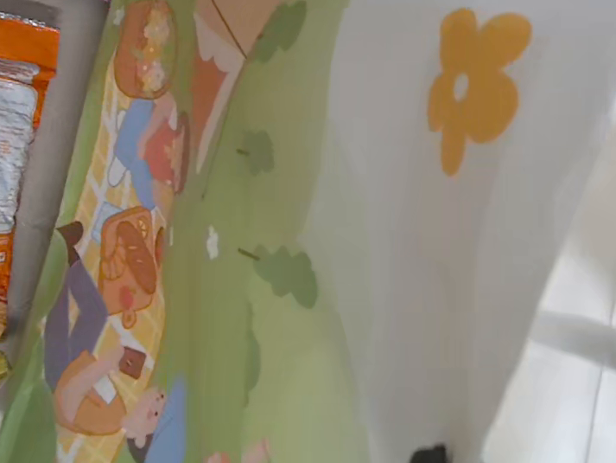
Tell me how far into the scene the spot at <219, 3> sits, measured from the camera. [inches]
7.1 in.

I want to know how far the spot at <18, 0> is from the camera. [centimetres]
29.8 cm.

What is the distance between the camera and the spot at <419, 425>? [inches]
4.0 in.

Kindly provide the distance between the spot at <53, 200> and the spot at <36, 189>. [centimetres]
0.8 cm.

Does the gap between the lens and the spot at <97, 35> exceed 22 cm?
Yes.

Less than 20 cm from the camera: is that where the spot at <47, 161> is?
No.

